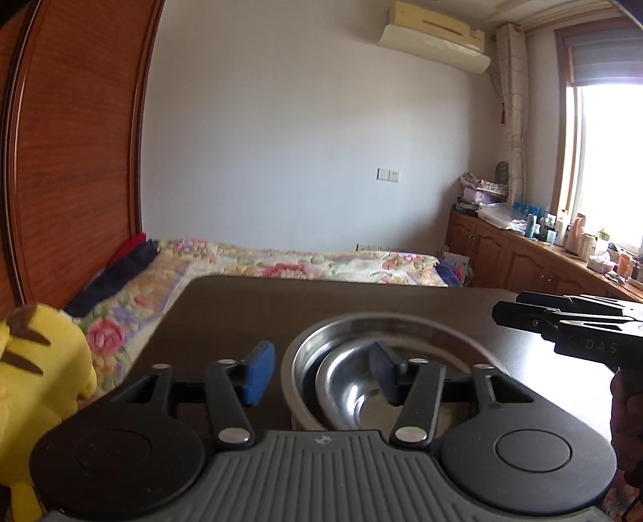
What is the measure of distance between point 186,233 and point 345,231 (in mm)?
1217

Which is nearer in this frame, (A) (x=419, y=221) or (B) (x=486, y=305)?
(B) (x=486, y=305)

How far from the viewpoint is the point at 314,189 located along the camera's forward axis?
2108mm

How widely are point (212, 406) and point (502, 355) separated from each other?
0.411m

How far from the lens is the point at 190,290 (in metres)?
0.458

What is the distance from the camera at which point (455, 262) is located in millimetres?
2130

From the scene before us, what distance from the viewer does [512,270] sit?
1577mm

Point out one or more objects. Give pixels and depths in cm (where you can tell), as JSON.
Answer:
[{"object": "bed", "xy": [305, 261], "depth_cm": 141.6}, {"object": "dark table", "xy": [281, 297], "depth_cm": 46.8}, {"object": "smaller bowl", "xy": [354, 385]}, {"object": "big bowl", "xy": [342, 325], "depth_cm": 24.3}, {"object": "yellow plush toy", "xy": [36, 353]}]

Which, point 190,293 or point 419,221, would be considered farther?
point 419,221

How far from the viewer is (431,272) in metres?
1.420

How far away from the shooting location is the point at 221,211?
2.071 meters

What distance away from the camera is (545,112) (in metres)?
1.474

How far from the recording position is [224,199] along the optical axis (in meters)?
2.041

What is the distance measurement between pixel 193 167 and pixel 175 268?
120.4cm

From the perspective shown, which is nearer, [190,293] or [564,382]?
[564,382]

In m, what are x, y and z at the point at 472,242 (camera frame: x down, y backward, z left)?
(-0.282, -2.000, -1.069)

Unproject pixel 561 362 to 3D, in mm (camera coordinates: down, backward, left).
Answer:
(125, -347, -365)

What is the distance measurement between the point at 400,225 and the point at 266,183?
1066 millimetres
